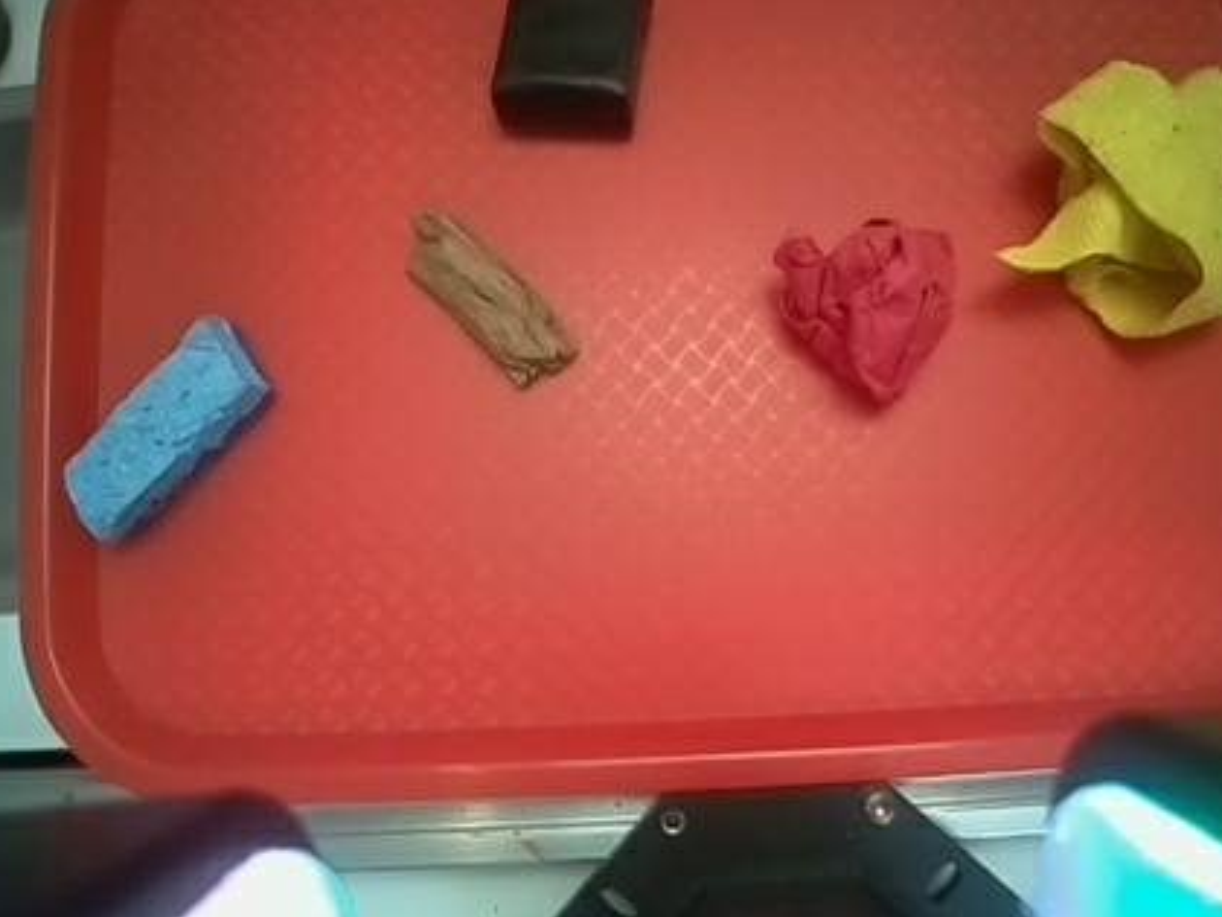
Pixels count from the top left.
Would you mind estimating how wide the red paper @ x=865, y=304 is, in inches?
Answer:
My estimate is 2 inches.
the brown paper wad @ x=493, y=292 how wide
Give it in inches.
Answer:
It measures about 1 inch.
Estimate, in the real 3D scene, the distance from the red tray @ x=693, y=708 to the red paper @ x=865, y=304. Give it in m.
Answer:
Around 0.13 metres.
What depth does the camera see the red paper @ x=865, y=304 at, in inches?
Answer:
The camera is 11 inches from the red paper @ x=865, y=304.
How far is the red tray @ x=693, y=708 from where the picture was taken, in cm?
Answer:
The depth is 29 centimetres.
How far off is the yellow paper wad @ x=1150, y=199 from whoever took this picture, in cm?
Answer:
About 27 centimetres.
